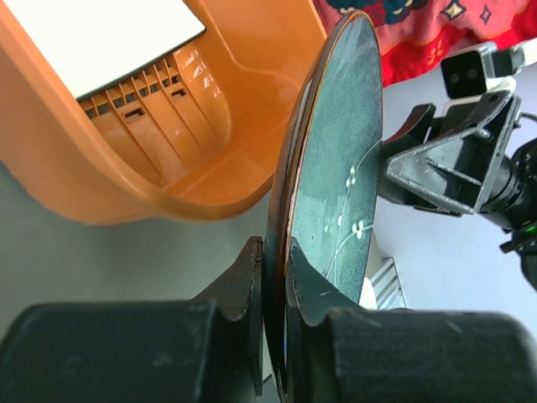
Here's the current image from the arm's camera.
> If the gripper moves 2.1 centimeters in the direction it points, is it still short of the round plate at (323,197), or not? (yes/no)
Yes.
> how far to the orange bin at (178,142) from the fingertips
23.0 centimeters.
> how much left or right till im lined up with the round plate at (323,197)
2.8 centimeters to the right.
